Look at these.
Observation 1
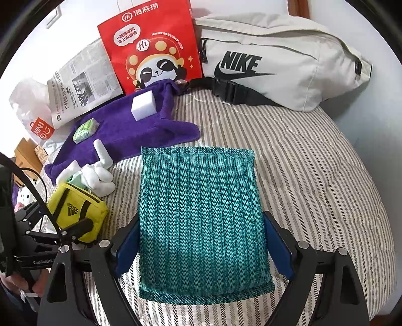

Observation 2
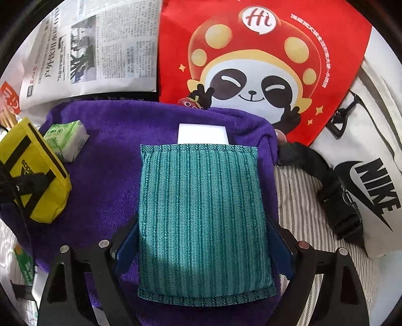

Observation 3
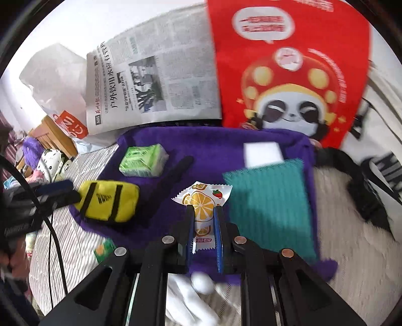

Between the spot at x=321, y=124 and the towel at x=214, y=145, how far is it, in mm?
About 185 millimeters.
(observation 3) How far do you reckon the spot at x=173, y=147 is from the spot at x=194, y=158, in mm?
It's about 48 millimeters.
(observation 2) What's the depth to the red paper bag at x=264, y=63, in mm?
It's roughly 119 millimeters from the lens.
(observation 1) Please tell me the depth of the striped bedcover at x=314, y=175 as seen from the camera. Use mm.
165 millimeters, roughly.
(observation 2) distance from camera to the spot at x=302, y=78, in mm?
Roughly 118 millimeters.
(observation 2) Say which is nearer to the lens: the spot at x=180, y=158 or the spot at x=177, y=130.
That would be the spot at x=180, y=158.
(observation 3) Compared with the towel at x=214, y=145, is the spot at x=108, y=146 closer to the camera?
no
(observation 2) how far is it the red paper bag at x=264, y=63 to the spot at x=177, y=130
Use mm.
Best guess: 124 millimeters.
